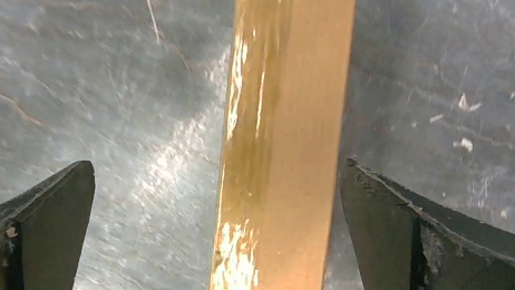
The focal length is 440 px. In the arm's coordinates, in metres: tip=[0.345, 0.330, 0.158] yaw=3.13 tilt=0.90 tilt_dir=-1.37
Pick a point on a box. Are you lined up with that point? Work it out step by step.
Box: pixel (294, 17)
Going straight down, the gripper lands at: (244, 157)
Error right in the picture ≈ 0.023 m
Error up in the picture ≈ 0.062 m
Picture right, in the arm's axes = (cos(yaw), sin(yaw)) = (cos(3.13), sin(3.13)) = (-1.000, 0.012)
Picture up, in the arm's axes = (-sin(yaw), cos(yaw)) = (-0.012, -1.000)
Move = error right × picture right + error up × picture up = 0.023 × (-1.000, 0.012) + 0.062 × (-0.012, -1.000) = (-0.024, -0.062) m
Goal = tip + move = (0.345, 0.330) + (-0.024, -0.062) = (0.321, 0.268) m
Distance to move = √((-0.024)² + (-0.062)²) = 0.066 m
Lined up (within 0.02 m)? 0.066 ≥ 0.02, so no
